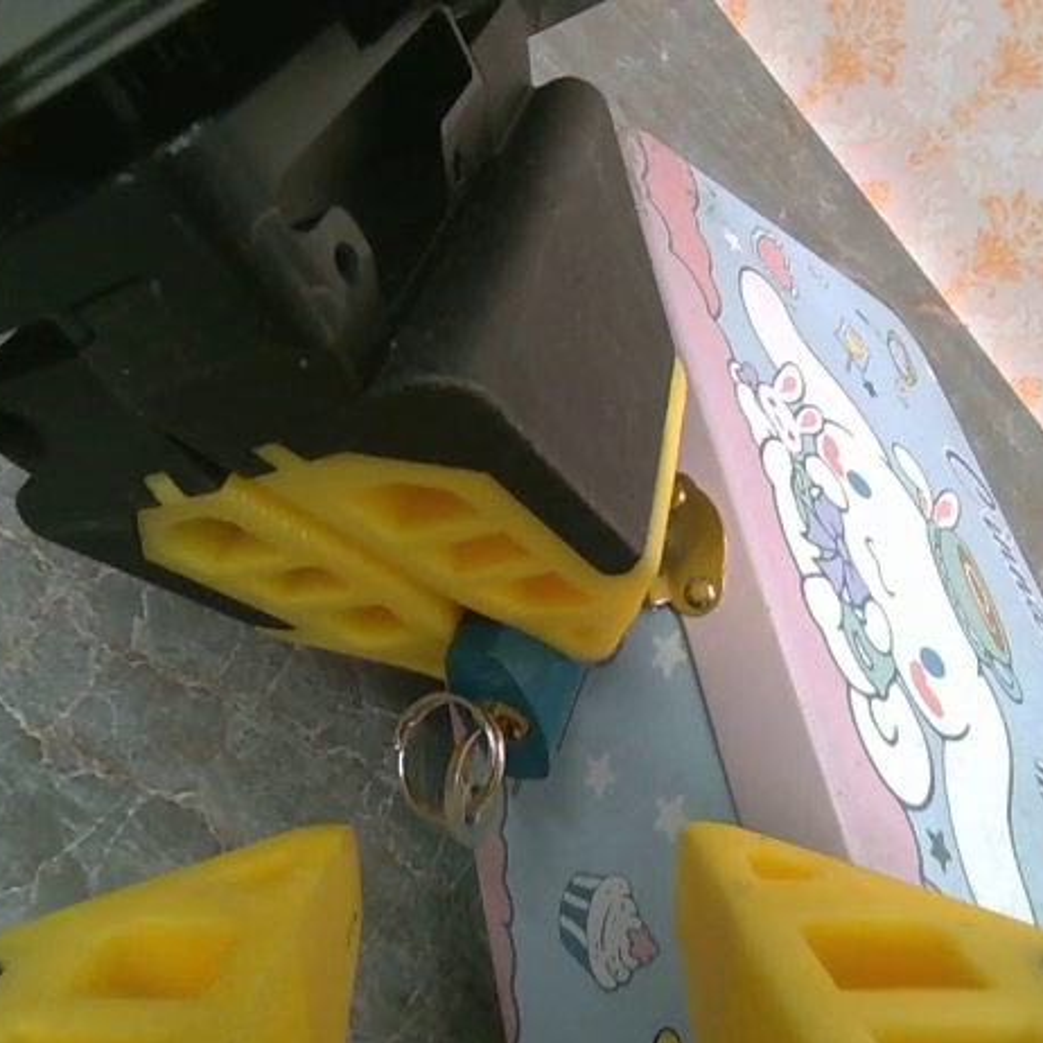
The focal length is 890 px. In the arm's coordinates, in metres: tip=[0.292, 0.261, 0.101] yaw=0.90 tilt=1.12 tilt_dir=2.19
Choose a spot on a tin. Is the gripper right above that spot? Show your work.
Tin: pixel (915, 678)
Where the gripper would land: (275, 967)
Error right in the picture: about 0.077 m
Error up in the picture: about 0.038 m
Picture right, in the arm's axes = (cos(yaw), sin(yaw)) = (cos(0.90), sin(0.90)) = (0.622, 0.783)
Picture up, in the arm's axes = (-sin(yaw), cos(yaw)) = (-0.783, 0.622)
Move = error right * picture right + error up * picture up = 0.077 * (0.622, 0.783) + 0.038 * (-0.783, 0.622) = (0.018, 0.084) m
Goal = tip + move = (0.292, 0.261) + (0.018, 0.084) = (0.310, 0.345) m
Distance to move = sqrt(0.018^2 + 0.084^2) = 0.086 m
Lined up (within 0.02 m)? 0.086 >= 0.02, so no
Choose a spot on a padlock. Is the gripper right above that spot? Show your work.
Padlock: pixel (511, 676)
Where the gripper would land: (275, 967)
Error right in the picture: about 0.000 m
Error up in the picture: about 0.022 m
Picture right, in the arm's axes = (cos(yaw), sin(yaw)) = (cos(0.90), sin(0.90)) = (0.622, 0.783)
Picture up, in the arm's axes = (-sin(yaw), cos(yaw)) = (-0.783, 0.622)
Move = error right * picture right + error up * picture up = 0.000 * (0.622, 0.783) + 0.022 * (-0.783, 0.622) = (-0.017, 0.014) m
Goal = tip + move = (0.292, 0.261) + (-0.017, 0.014) = (0.275, 0.275) m
Distance to move = sqrt((-0.017)^2 + 0.014^2) = 0.022 m
Lined up (within 0.02 m)? 0.022 >= 0.02, so no
